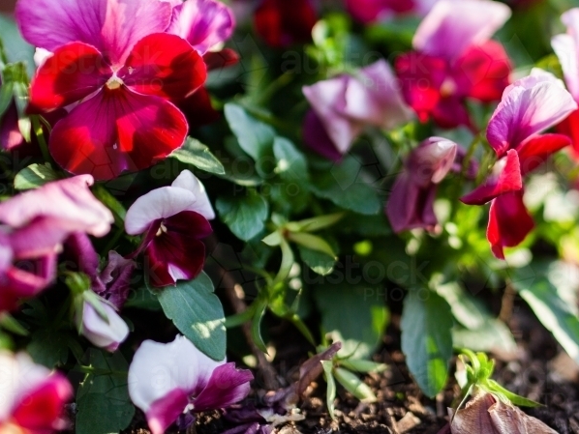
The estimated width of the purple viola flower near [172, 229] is 2.7 cm.
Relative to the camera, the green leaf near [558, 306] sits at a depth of 36.6 cm.
